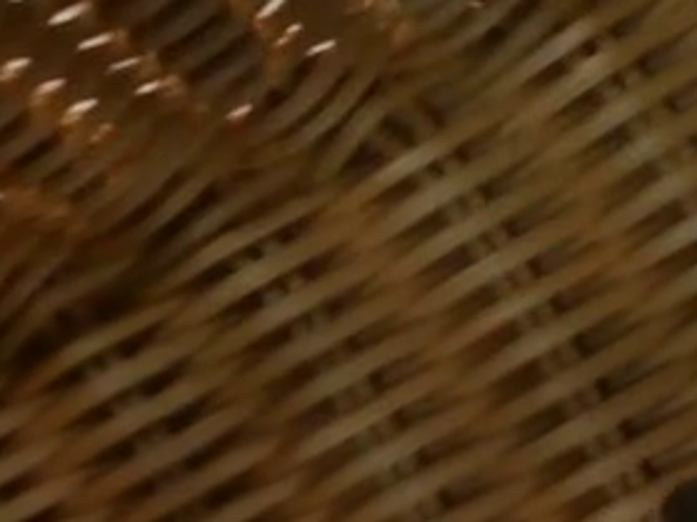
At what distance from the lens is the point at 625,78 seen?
7.01 inches

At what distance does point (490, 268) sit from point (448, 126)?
0.060 ft

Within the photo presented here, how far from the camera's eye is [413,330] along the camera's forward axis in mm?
185

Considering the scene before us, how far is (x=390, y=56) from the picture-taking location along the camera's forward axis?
7.14 inches

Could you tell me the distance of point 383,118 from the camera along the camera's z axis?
0.608 ft

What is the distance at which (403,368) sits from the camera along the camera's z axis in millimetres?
186

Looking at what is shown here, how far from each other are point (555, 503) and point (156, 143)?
0.06m

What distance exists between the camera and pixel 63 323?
7.73 inches

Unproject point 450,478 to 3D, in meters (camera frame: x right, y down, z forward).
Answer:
(0.012, 0.026, 0.183)

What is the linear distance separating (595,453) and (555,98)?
42 millimetres

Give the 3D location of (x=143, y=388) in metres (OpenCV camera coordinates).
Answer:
(-0.025, 0.016, 0.195)

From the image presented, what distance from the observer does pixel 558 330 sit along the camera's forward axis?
180 millimetres

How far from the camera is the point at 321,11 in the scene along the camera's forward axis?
0.17 m

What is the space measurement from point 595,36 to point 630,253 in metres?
0.03

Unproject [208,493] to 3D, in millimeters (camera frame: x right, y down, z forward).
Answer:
(-17, 28, 192)

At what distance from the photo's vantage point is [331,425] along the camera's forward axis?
186mm

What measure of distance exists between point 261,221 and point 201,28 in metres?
0.03
